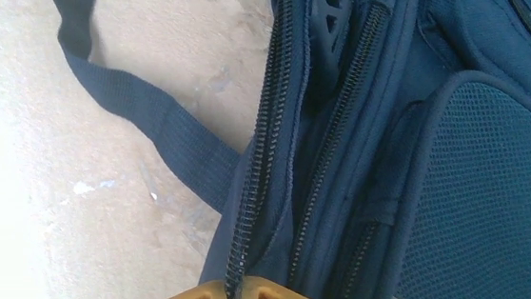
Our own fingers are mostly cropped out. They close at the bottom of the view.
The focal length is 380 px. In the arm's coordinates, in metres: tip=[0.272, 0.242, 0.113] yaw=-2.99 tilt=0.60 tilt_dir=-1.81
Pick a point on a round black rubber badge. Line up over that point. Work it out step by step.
Round black rubber badge: at (335, 0)
Where the gripper would land: (188, 244)
Error right in the image ≈ 0.036 m
Error up in the image ≈ 0.089 m
Image right, in the arm's axes = (cos(yaw), sin(yaw)) = (cos(-2.99), sin(-2.99)) = (-0.989, -0.151)
Image up, in the arm's axes = (-sin(yaw), cos(yaw)) = (0.151, -0.989)
Move = error right × image right + error up × image up = 0.036 × (-0.989, -0.151) + 0.089 × (0.151, -0.989) = (-0.022, -0.093) m
Target = tip + move = (0.272, 0.242) + (-0.022, -0.093) = (0.250, 0.149) m
Length of the move = √((-0.022)² + (-0.093)²) = 0.096 m
Lined up to begin with (within 0.02 m)? 0.096 ≥ 0.02, so no
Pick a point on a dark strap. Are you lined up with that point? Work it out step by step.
Dark strap: at (155, 121)
Where the gripper would land: (188, 244)
Error right in the image ≈ -0.018 m
Error up in the image ≈ 0.059 m
Image right, in the arm's axes = (cos(yaw), sin(yaw)) = (cos(-2.99), sin(-2.99)) = (-0.989, -0.151)
Image up, in the arm's axes = (-sin(yaw), cos(yaw)) = (0.151, -0.989)
Move = error right × image right + error up × image up = -0.018 × (-0.989, -0.151) + 0.059 × (0.151, -0.989) = (0.027, -0.056) m
Target = tip + move = (0.272, 0.242) + (0.027, -0.056) = (0.299, 0.186) m
Length of the move = √(0.027² + (-0.056)²) = 0.062 m
Lined up (within 0.02 m)? 0.062 ≥ 0.02, so no
